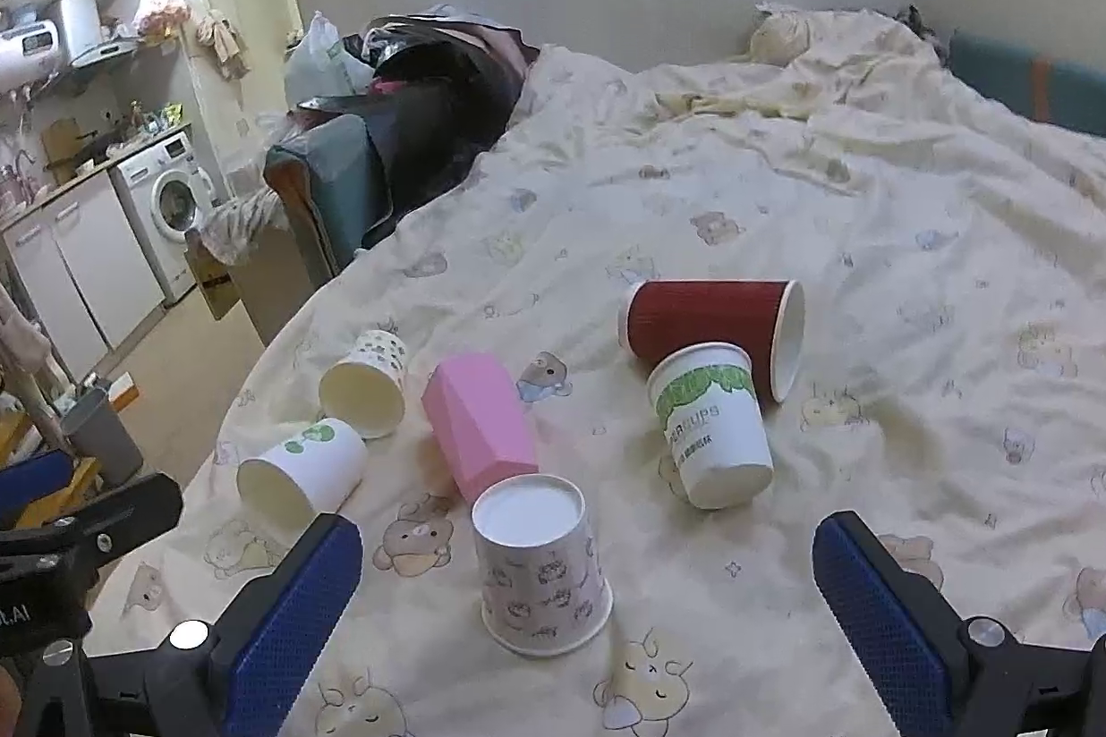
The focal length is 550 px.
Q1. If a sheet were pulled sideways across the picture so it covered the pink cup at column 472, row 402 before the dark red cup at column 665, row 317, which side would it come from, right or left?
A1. left

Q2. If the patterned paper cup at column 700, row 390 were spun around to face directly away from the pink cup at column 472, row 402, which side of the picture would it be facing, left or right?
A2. right

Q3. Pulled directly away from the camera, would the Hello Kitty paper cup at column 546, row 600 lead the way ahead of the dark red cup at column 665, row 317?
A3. no

